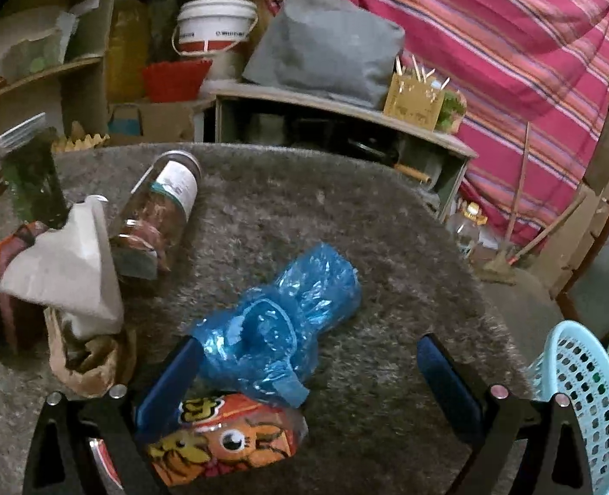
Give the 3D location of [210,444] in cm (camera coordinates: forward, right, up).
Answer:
(8.6, -4.1, -8.5)

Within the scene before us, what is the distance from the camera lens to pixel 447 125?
0.72 m

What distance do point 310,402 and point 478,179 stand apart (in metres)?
1.28

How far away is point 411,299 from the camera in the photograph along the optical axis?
196mm

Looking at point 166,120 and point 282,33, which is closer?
point 166,120

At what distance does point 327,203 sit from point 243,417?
237 mm

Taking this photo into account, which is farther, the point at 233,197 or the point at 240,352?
the point at 233,197

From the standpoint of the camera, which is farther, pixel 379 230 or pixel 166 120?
pixel 166 120

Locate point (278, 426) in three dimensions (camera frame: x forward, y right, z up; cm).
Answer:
(10.0, -1.2, -8.1)

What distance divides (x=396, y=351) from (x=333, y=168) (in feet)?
0.91

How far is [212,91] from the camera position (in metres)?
0.64

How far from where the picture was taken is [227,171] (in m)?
0.32

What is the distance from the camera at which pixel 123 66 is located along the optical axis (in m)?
0.56

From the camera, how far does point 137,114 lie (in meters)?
0.57

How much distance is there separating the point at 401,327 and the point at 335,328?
5.0 cm

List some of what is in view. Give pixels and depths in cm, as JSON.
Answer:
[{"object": "crinkly blue plastic bag", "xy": [281, 320], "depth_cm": 11.4}, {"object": "grey fuzzy tabletop", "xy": [350, 243], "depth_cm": 24.1}]

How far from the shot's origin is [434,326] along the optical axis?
0.18m

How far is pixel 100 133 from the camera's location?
0.58 m
